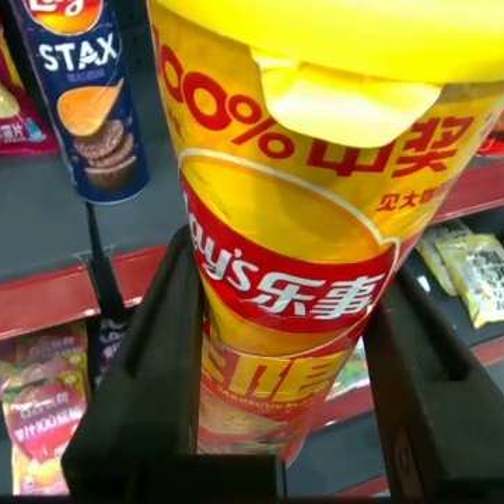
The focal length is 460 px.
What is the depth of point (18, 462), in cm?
63.1
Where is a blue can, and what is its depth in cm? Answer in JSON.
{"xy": [69, 27], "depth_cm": 28.0}
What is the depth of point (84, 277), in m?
0.336
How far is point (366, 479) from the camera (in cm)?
100.9
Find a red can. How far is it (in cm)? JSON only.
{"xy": [501, 142], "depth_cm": 40.5}
